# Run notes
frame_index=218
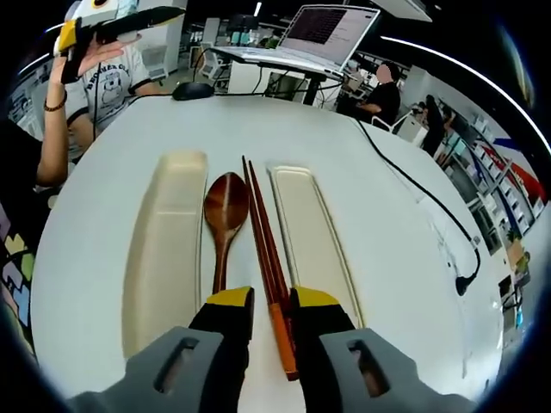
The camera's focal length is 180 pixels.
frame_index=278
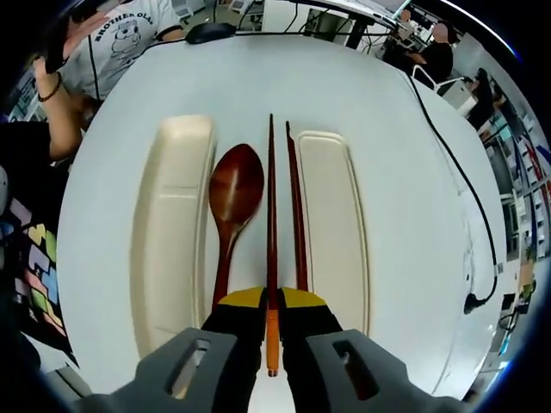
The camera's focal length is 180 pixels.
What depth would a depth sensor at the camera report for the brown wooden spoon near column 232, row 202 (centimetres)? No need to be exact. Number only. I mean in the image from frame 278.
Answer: 12
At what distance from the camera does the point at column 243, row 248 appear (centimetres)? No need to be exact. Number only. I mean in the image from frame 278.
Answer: 13
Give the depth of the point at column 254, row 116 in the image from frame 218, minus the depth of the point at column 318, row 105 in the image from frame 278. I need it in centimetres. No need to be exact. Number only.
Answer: 13
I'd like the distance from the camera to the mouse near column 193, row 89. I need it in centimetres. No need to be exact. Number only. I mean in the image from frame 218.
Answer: 31
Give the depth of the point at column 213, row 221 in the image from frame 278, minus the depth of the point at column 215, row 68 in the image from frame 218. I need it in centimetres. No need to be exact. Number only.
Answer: -157
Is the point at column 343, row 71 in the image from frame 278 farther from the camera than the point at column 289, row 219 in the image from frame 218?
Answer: Yes.
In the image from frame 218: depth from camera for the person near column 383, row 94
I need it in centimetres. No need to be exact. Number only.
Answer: 132
